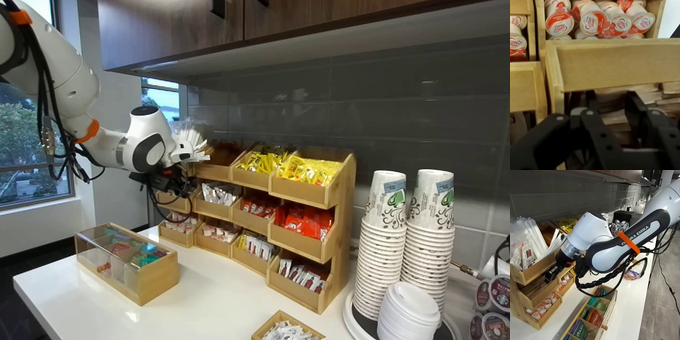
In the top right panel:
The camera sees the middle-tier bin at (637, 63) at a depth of 18.3 cm.
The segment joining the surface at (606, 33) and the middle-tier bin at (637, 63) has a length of 9.3 cm.
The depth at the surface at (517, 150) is 8.9 cm.
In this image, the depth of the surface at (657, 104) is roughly 19.9 cm.
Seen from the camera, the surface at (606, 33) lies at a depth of 26.0 cm.
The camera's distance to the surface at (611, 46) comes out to 19.0 cm.
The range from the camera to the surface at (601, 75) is 16.7 cm.
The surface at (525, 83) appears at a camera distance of 17.2 cm.
